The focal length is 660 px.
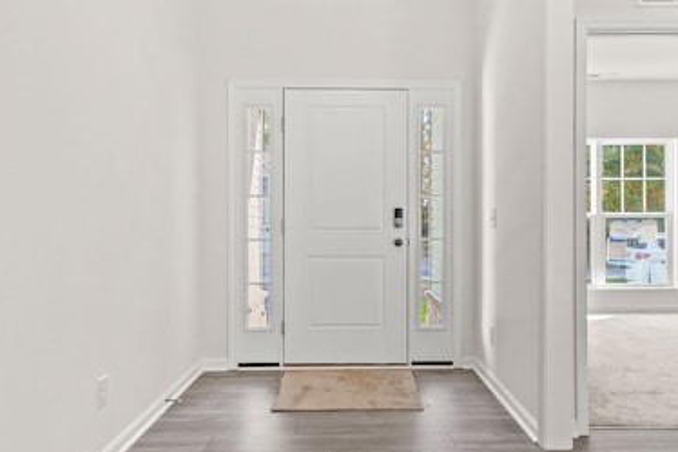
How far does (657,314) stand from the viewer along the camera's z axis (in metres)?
7.56

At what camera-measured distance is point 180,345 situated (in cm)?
426

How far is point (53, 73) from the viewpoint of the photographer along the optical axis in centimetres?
244

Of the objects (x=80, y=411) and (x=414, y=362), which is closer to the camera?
(x=80, y=411)

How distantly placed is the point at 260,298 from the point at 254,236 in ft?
1.52

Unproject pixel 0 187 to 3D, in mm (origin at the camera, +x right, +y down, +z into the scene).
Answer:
(-1035, -117, 2058)

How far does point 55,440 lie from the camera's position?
2426 mm

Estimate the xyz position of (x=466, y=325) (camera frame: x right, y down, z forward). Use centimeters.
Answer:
(96, 75, 487)

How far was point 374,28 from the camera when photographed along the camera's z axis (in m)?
4.86

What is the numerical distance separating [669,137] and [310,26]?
523 centimetres

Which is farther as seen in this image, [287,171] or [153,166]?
[287,171]

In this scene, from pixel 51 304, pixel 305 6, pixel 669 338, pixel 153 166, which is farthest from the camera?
pixel 669 338

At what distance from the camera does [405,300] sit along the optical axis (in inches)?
193

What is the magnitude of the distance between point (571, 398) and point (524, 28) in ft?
6.22

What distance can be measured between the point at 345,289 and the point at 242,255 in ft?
2.66

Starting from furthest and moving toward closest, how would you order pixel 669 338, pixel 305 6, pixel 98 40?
pixel 669 338 > pixel 305 6 > pixel 98 40

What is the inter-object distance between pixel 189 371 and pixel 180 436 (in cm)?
117

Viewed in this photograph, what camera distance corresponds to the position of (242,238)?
4.91 metres

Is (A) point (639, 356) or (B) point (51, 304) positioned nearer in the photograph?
(B) point (51, 304)

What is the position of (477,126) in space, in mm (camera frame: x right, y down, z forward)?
(1020, -731, 4768)

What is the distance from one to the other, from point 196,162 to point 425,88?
176cm

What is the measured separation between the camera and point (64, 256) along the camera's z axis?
8.28 feet

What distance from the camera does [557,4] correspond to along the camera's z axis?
304 cm
